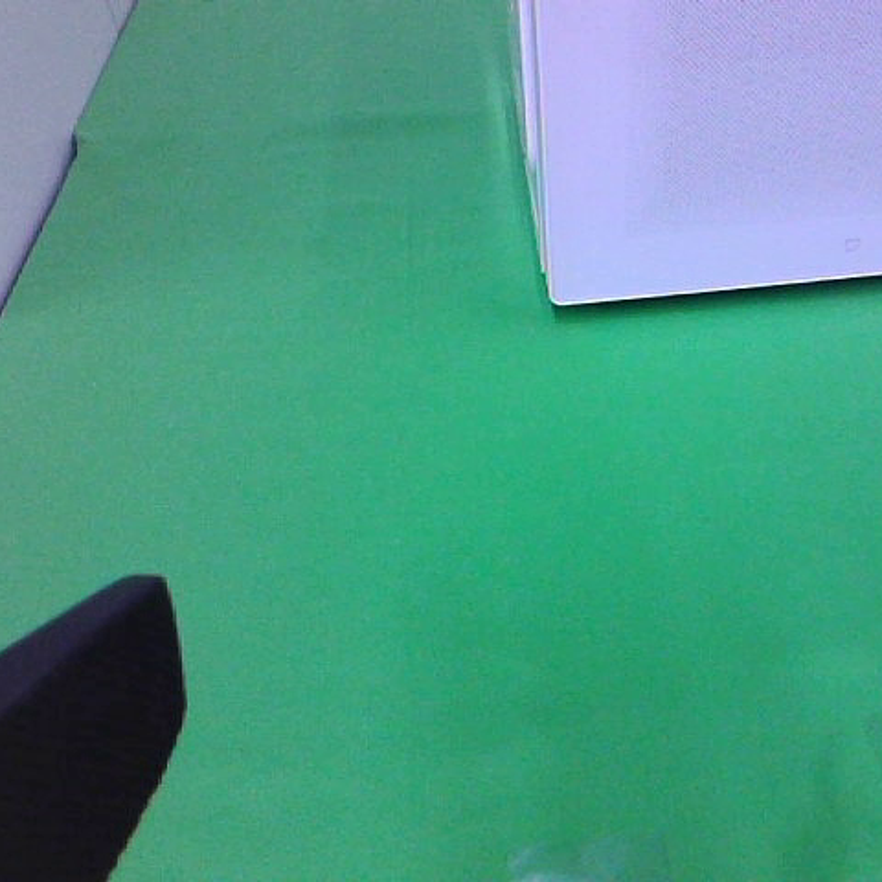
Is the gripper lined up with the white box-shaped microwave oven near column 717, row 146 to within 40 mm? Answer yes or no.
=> no
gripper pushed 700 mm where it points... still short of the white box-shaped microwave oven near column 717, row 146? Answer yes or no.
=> no
